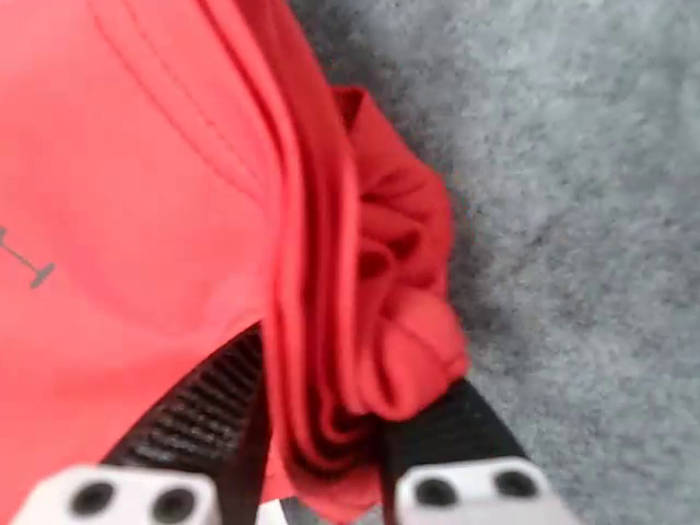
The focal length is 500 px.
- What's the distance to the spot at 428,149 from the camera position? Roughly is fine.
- 11cm.
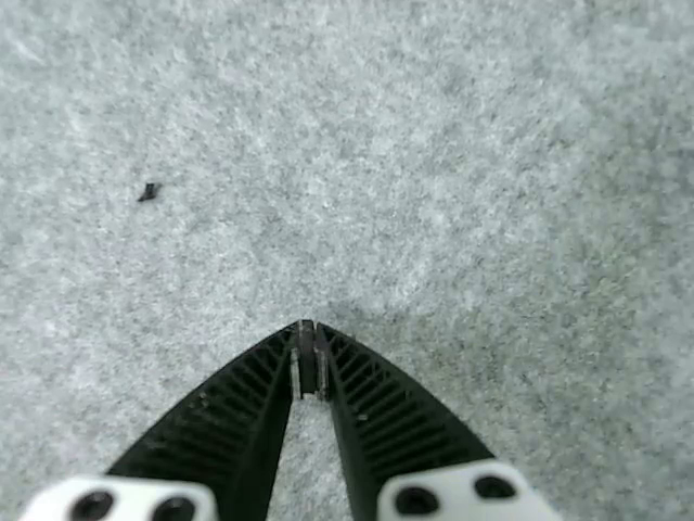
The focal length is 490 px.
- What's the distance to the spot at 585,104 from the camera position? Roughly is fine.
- 12cm.
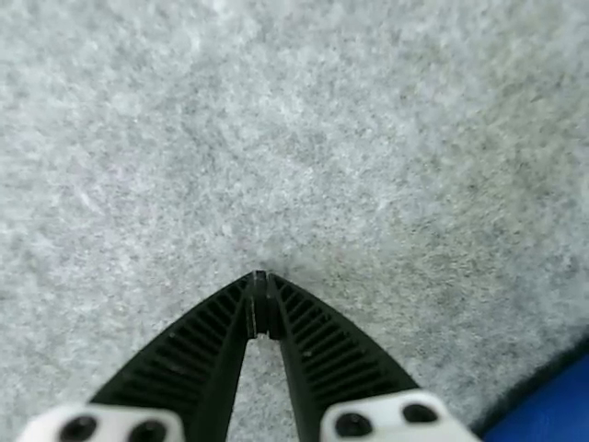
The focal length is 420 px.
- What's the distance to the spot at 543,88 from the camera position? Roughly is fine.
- 11cm.
